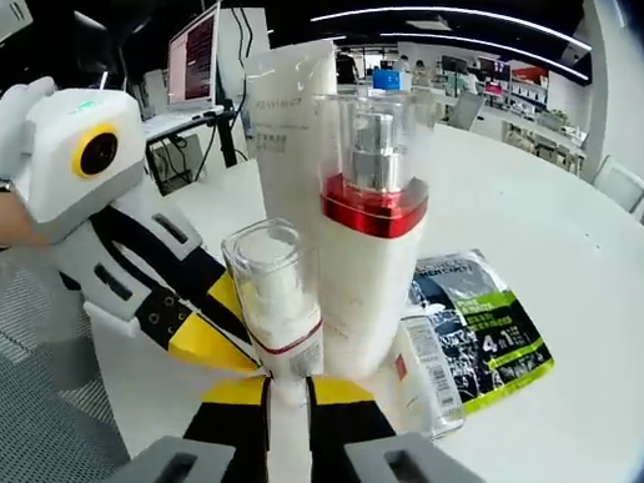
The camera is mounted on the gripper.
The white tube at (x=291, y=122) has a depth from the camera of 106 millimetres.
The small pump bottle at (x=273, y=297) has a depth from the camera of 82 millimetres.
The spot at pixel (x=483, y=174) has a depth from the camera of 469 millimetres.
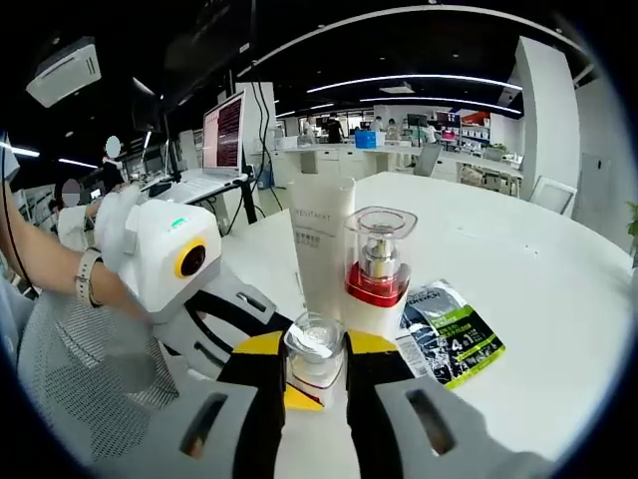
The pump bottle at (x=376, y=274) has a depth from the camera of 118 millimetres.
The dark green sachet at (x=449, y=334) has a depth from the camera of 196 millimetres.
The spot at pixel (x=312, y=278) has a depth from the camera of 162 millimetres.
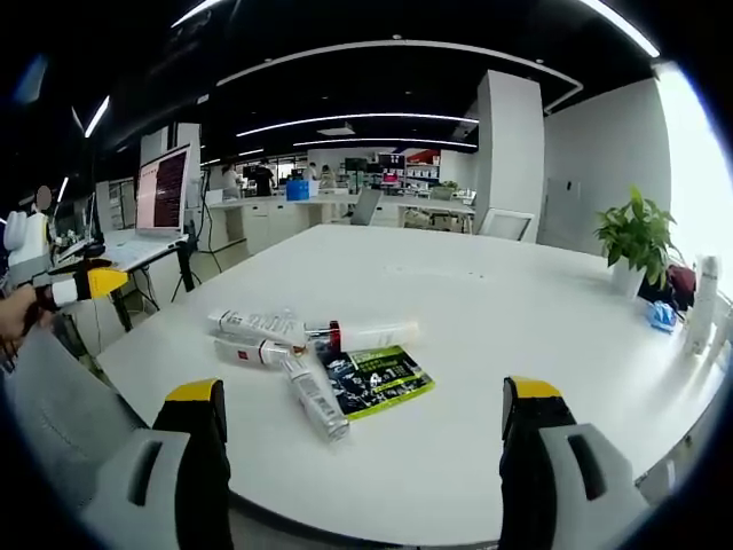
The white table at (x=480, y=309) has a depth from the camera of 437 millimetres.
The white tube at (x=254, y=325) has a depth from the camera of 341 millimetres.
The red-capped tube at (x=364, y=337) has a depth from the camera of 321 millimetres.
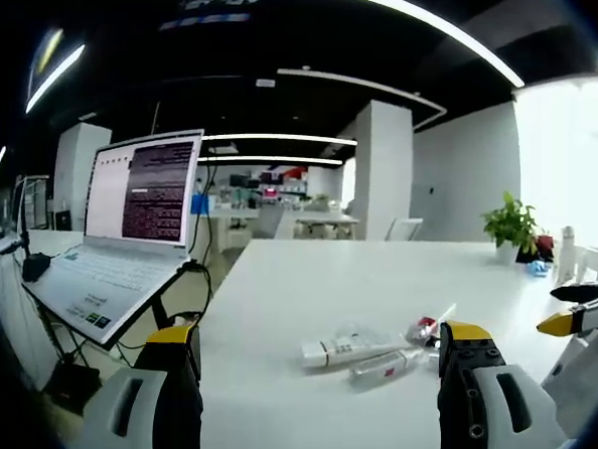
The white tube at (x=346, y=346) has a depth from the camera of 275 millimetres.
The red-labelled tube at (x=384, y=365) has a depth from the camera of 224 millimetres.
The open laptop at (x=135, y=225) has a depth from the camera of 332 millimetres.
